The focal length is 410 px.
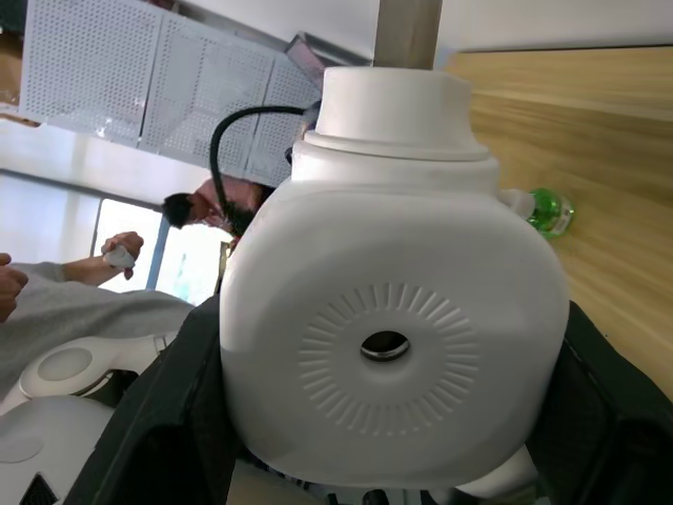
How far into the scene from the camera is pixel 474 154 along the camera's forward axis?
2.57 inches

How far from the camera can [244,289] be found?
6.2cm

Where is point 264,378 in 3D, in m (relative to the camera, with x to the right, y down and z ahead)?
(-0.012, 0.021, 0.067)

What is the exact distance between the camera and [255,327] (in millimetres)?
63

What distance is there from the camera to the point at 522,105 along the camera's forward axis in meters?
0.462

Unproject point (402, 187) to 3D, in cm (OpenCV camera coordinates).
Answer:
(1.0, -1.0, 6.3)

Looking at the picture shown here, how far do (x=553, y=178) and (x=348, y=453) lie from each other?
1.312 ft

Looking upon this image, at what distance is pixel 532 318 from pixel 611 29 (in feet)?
1.348

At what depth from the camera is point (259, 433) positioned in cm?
7.1

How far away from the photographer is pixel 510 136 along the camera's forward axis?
46.9 cm

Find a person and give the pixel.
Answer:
(200, 215)

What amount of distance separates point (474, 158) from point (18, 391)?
0.374 meters

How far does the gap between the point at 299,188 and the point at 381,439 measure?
0.151ft

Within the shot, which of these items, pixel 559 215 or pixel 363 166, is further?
pixel 559 215

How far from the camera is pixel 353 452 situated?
7.3 cm

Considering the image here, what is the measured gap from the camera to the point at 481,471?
75mm

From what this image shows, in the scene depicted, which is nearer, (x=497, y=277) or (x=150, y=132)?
(x=497, y=277)
